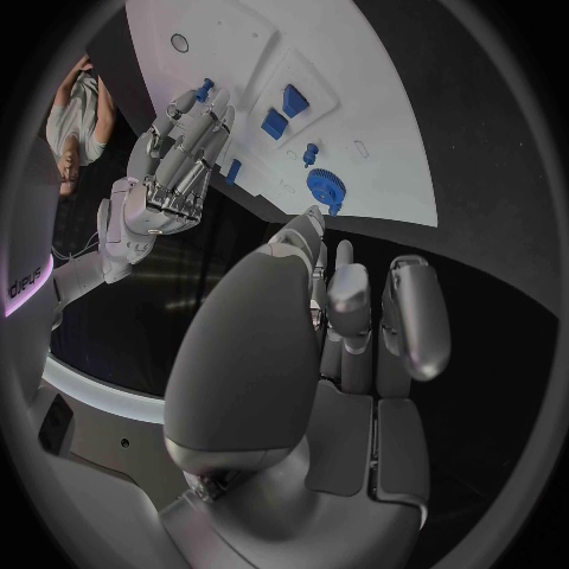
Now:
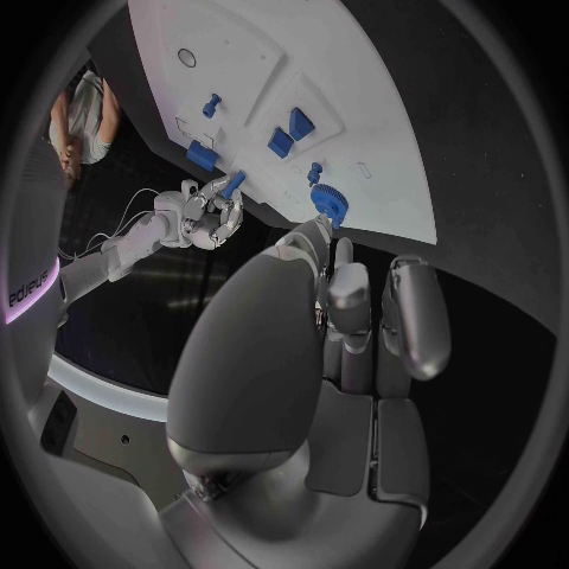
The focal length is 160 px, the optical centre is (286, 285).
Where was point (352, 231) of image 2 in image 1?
[350, 220]
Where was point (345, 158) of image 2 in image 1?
[341, 137]
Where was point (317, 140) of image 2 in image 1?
[311, 118]
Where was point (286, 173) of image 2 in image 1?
[281, 159]
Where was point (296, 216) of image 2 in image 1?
[293, 207]
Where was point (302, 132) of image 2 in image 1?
[297, 108]
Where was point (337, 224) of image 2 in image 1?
[334, 212]
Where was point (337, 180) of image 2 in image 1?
[333, 163]
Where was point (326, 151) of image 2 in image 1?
[321, 130]
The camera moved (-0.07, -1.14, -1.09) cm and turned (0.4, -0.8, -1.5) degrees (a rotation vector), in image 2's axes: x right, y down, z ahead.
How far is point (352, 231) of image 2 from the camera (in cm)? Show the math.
Match in image 1: (350, 220)
Lens distortion: too large to triangulate
Estimated depth ≈ 31.7 cm
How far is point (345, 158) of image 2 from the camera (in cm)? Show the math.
Match in image 1: (341, 137)
Lens distortion: too large to triangulate
Estimated depth ≈ 14.2 cm
